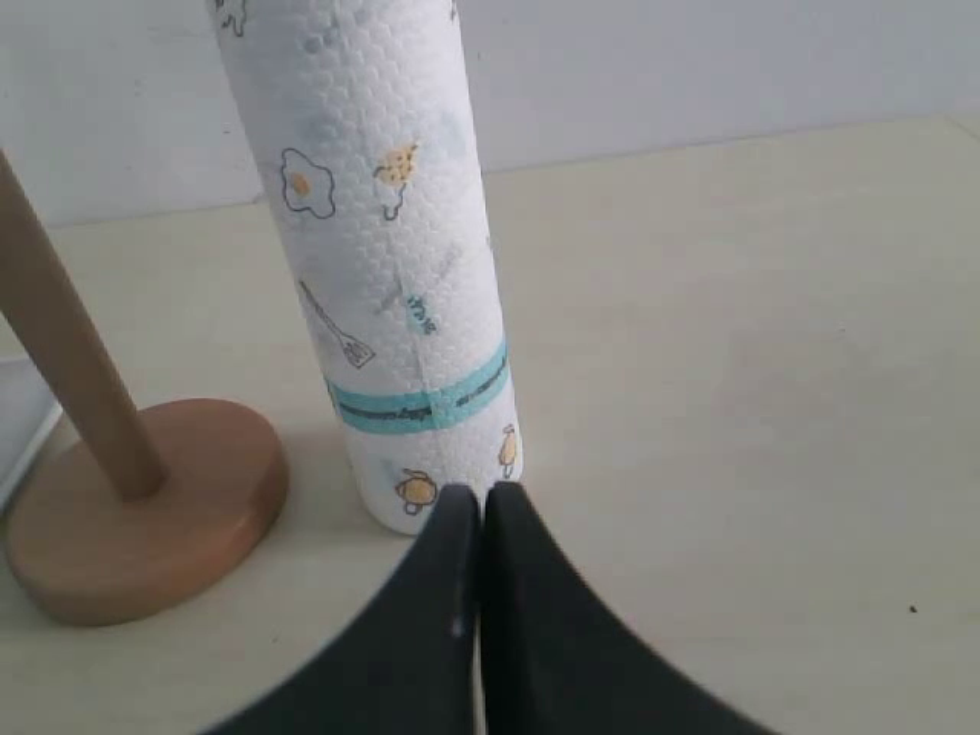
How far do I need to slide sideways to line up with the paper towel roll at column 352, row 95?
left: 4.0cm
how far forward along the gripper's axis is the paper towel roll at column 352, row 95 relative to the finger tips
around 14.7cm
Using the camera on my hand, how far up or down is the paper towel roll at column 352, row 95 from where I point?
up: 5.9cm
